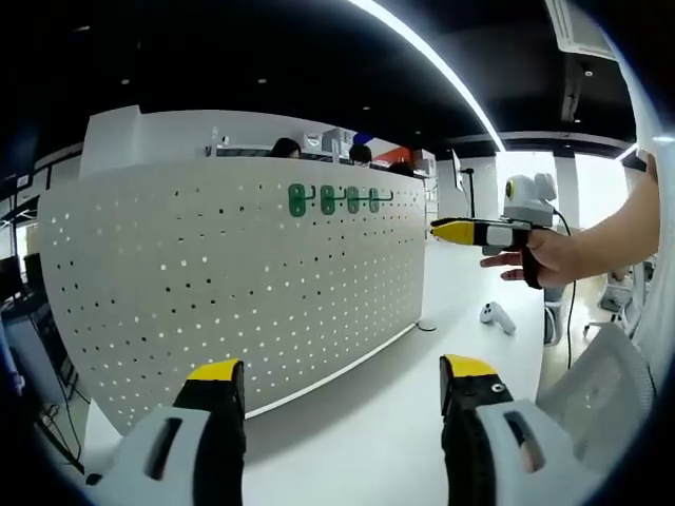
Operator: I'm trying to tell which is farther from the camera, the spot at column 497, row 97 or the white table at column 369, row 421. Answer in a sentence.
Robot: I'd go with the spot at column 497, row 97.
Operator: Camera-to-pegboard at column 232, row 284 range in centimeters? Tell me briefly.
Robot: Approximately 24.6 cm.
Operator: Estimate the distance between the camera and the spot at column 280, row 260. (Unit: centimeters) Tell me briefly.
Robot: Somewhere near 28.5 cm.
